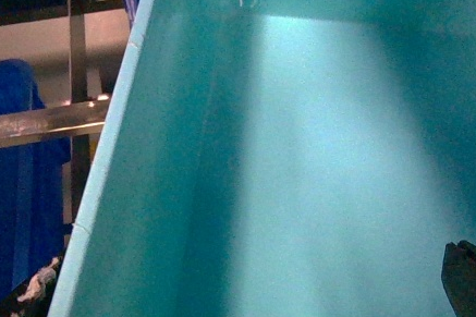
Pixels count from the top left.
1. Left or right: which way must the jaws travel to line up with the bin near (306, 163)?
right
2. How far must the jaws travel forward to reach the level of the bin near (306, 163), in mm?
approx. 106 mm
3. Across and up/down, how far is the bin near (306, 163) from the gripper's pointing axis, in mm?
30 mm right, then 37 mm down
